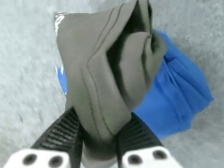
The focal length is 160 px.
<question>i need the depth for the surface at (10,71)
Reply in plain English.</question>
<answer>The surface at (10,71) has a depth from the camera of 306 mm.</answer>
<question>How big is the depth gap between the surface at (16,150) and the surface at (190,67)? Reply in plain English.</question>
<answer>Seen from the camera, the surface at (16,150) lies further off than the surface at (190,67) by about 115 mm.</answer>
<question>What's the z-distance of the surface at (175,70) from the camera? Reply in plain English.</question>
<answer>The depth of the surface at (175,70) is 195 mm.</answer>
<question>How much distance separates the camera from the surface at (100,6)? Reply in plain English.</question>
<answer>In this image, the depth of the surface at (100,6) is roughly 273 mm.</answer>
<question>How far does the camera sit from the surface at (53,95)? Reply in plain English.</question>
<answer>Measured from the camera, the surface at (53,95) is 295 mm away.</answer>
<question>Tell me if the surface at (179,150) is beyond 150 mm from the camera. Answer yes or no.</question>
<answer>Yes.</answer>
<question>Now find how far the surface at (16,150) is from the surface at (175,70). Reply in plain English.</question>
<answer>Between the surface at (175,70) and the surface at (16,150), the distance is 326 mm.</answer>
